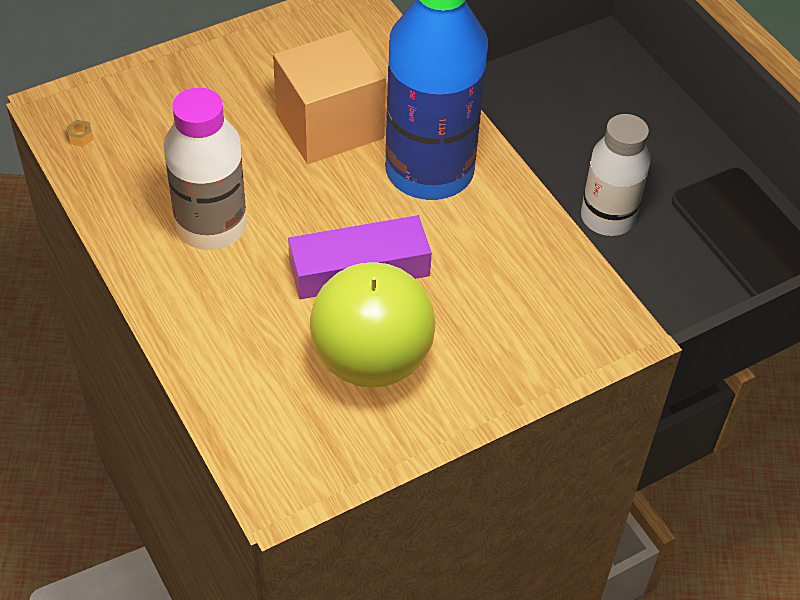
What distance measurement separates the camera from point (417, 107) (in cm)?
89.0

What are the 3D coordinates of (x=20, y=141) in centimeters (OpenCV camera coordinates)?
(-26.9, -11.2, 100.5)

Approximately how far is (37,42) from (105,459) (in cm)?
191.6

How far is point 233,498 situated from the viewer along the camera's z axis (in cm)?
81.2

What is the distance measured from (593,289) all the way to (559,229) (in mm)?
53

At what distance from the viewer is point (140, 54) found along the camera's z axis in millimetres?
1032

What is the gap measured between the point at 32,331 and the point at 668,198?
69.4cm

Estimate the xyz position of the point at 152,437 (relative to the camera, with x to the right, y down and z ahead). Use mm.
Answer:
(-172, 96, 986)

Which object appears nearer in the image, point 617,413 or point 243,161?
point 617,413

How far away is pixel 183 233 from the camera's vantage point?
0.919 meters

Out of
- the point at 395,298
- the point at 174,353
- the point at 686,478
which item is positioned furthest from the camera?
the point at 686,478

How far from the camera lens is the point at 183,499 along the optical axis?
967 millimetres

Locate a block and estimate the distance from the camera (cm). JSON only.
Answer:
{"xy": [329, 96], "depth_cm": 93.1}

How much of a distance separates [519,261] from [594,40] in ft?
1.210

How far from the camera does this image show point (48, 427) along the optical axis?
1393 mm

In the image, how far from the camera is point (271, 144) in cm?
98.2

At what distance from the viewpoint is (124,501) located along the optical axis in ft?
4.348

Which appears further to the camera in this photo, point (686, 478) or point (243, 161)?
point (686, 478)

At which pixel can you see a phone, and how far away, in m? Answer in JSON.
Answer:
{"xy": [742, 228], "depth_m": 1.087}
